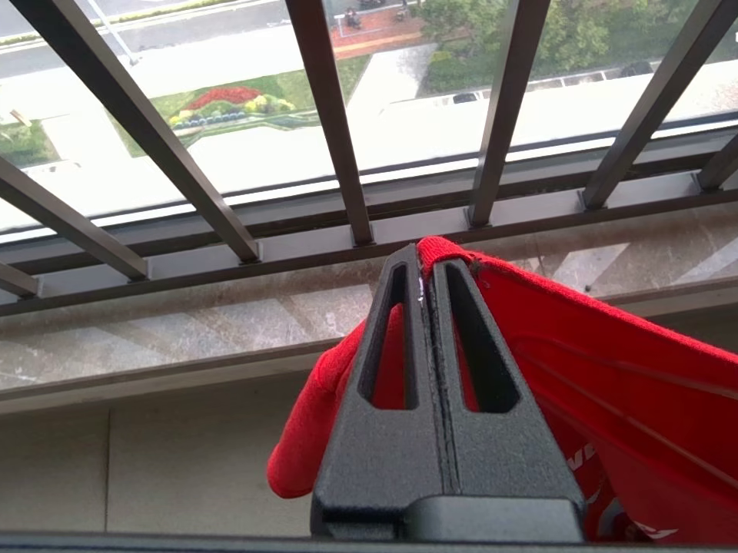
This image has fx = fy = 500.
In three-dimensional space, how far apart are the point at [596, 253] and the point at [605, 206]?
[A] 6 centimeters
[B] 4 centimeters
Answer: A
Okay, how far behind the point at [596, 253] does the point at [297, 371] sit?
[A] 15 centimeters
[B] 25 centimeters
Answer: B
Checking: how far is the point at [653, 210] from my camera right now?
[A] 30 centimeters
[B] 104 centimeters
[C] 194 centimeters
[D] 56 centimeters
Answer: D
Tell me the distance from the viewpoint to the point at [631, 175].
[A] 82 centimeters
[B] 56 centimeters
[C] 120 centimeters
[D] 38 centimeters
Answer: B
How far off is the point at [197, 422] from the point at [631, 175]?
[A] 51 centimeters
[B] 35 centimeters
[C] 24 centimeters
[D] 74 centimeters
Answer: D
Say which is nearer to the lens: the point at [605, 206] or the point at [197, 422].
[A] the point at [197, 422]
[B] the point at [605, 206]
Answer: B
